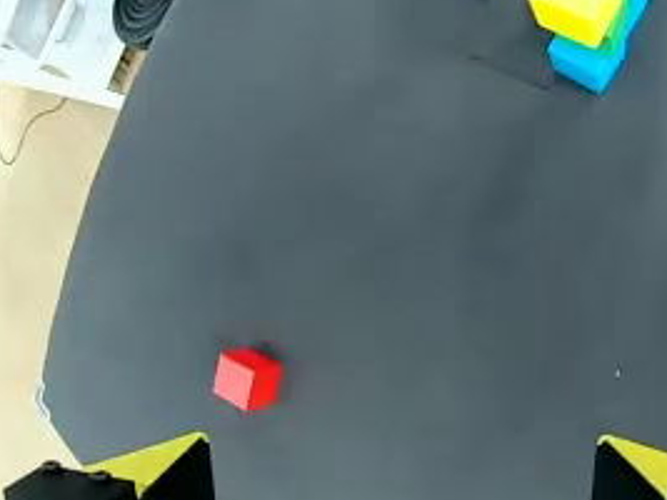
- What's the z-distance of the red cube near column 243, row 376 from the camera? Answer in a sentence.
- The camera's distance to the red cube near column 243, row 376 comes out to 13.0 inches.
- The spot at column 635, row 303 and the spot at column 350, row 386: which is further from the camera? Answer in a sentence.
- Of the pair the spot at column 635, row 303 and the spot at column 350, row 386, the one farther out is the spot at column 350, row 386.
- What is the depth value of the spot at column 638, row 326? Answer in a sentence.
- The distance between the lens and the spot at column 638, row 326 is 9.2 inches.
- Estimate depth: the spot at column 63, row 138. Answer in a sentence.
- The spot at column 63, row 138 sits 71.9 inches from the camera.
